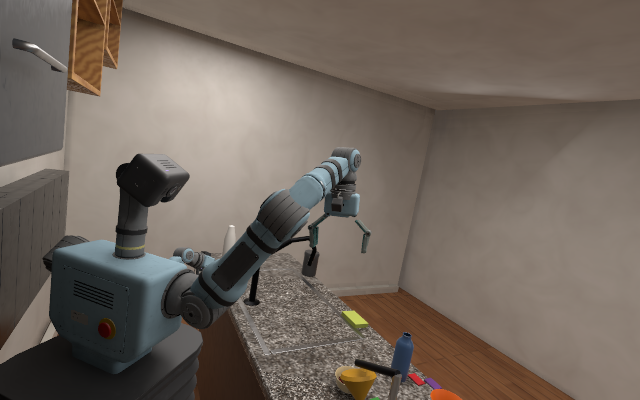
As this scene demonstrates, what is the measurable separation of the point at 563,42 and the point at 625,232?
1.817 meters

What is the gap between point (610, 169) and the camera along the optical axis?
2.776 m

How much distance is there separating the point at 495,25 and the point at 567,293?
2.565 meters

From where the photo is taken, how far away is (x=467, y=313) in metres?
3.837

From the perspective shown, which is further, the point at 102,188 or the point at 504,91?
the point at 504,91

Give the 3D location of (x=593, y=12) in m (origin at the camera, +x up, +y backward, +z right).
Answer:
(0.907, -1.534, 1.323)

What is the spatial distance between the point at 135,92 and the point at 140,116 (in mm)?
200

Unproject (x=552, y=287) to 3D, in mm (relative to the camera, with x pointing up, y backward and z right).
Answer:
(-851, -3083, 2261)

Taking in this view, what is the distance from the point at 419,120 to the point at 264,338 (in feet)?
12.216

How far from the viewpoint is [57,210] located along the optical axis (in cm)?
157.5

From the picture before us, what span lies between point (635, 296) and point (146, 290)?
353.8cm

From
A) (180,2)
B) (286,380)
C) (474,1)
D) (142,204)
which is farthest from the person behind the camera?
(180,2)

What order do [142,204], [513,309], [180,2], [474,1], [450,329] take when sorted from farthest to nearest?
1. [450,329]
2. [513,309]
3. [180,2]
4. [474,1]
5. [142,204]

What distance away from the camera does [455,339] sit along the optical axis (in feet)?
11.667

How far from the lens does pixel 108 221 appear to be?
9.284ft

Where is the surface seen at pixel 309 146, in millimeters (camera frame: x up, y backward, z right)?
(608, -3601, -119)

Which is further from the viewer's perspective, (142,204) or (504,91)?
(504,91)

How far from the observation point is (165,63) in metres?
2.791

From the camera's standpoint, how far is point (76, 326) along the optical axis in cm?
71.4

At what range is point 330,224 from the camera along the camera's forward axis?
3948mm

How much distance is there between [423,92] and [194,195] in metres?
2.717

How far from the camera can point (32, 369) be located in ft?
2.242

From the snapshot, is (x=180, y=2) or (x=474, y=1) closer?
(x=474, y=1)
